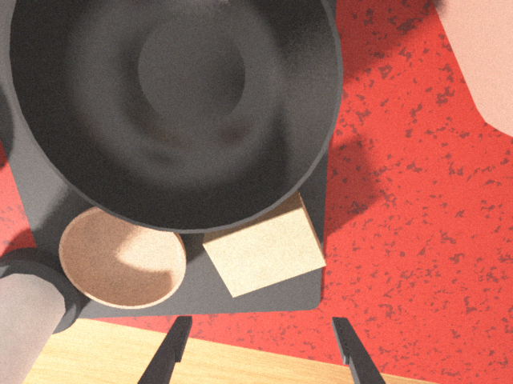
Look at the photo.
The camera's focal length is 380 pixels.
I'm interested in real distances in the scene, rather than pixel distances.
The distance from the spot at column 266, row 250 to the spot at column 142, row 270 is 4.9 inches.
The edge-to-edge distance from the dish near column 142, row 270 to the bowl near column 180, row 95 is 1.0 inches.
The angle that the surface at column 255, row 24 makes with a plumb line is 54 deg.
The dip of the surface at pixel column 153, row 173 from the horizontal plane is 47 deg.
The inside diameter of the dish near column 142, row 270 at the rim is 3.9 inches.
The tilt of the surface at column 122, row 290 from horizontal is 59 deg.
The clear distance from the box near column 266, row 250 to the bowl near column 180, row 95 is 1.3 inches.
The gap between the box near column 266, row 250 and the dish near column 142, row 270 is 0.8 inches.
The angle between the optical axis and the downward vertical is 26 deg.
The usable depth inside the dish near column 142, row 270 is 0.8 inches.
